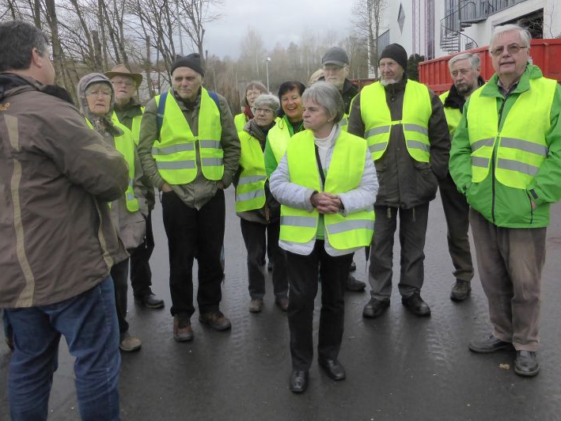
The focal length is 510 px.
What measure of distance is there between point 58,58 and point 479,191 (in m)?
10.1

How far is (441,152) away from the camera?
4.15 m

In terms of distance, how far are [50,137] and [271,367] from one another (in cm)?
214

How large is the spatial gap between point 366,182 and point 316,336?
1.37 m

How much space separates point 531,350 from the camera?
3.29 meters

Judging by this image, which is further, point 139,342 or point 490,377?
point 139,342

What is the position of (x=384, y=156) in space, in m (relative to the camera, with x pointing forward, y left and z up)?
(4.09, -0.83, 0.43)

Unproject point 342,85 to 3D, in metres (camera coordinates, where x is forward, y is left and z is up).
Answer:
(4.76, -0.58, 1.17)

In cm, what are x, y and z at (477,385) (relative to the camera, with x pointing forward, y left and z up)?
(312, -121, -107)

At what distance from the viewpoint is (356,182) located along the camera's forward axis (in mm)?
3125

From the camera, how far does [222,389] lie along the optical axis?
323cm

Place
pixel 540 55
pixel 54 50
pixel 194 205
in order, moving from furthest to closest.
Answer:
pixel 540 55, pixel 54 50, pixel 194 205

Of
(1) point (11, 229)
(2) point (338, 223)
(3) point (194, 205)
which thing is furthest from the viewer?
(3) point (194, 205)

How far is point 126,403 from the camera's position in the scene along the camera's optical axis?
123 inches

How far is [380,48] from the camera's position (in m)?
49.0

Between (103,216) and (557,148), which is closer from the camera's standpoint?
(103,216)

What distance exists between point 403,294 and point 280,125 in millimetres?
1748

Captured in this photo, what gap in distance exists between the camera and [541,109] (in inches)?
122

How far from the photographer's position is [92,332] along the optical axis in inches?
92.0

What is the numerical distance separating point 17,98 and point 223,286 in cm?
332

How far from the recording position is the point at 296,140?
3197mm

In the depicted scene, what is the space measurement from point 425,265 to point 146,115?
3268mm

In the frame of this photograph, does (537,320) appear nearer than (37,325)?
No
